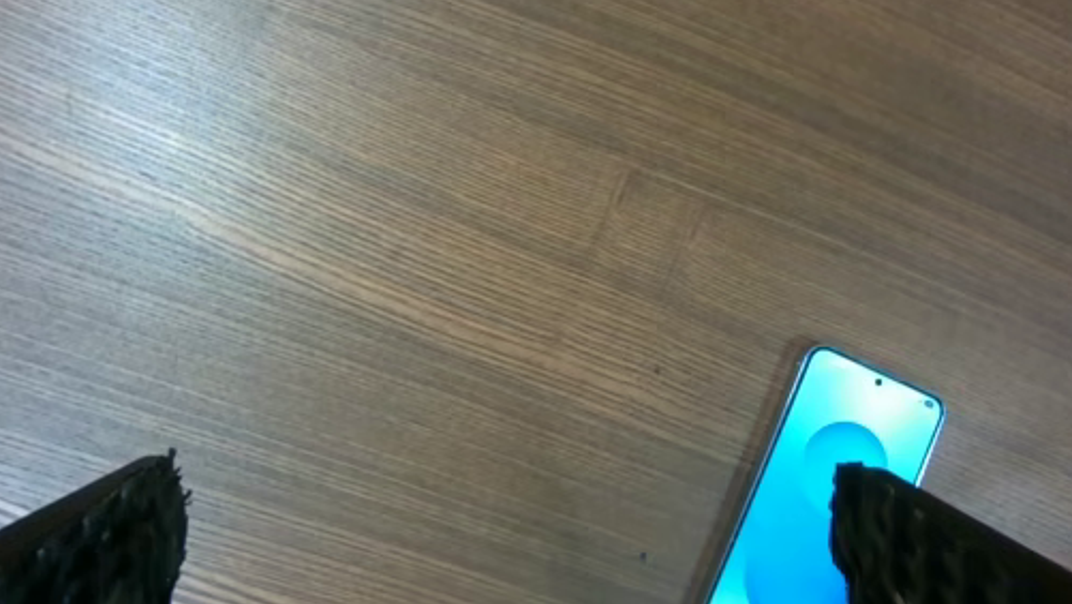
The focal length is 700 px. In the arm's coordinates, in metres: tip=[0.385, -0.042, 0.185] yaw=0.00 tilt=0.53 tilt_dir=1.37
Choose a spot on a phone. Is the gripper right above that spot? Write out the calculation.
Phone: at (859, 416)
Where the gripper would land: (463, 363)
Offset right in the picture ≈ 0.175 m
Offset up in the picture ≈ -0.025 m
Picture right, in the arm's axes = (cos(yaw), sin(yaw)) = (cos(0.00), sin(0.00)) = (1.000, 0.000)
Picture up, in the arm's axes = (-sin(yaw), cos(yaw)) = (0.000, 1.000)
Move = offset right · picture right + offset up · picture up = 0.175 · (1.000, 0.000) + (-0.025) · (0.000, 1.000) = (0.175, -0.025) m
New position = tip + move = (0.385, -0.042) + (0.175, -0.025) = (0.560, -0.067) m
Length of the move = √(0.175² + (-0.025)²) = 0.177 m
Lined up (within 0.02 m)? 0.177 ≥ 0.02, so no
